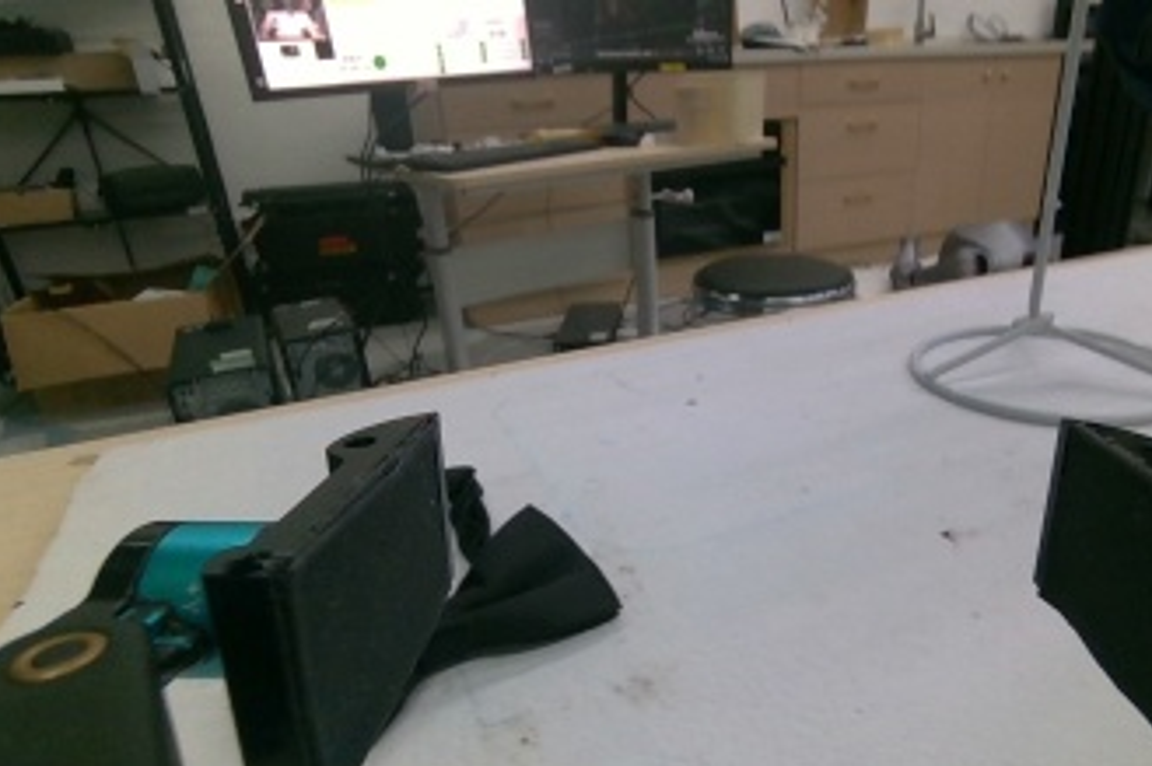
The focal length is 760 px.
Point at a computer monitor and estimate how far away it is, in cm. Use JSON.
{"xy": [593, 36], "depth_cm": 178.8}
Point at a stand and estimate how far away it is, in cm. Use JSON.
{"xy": [1118, 351], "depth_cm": 39.4}
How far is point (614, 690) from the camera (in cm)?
20.8
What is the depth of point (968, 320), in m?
0.487
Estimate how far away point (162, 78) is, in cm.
224.1
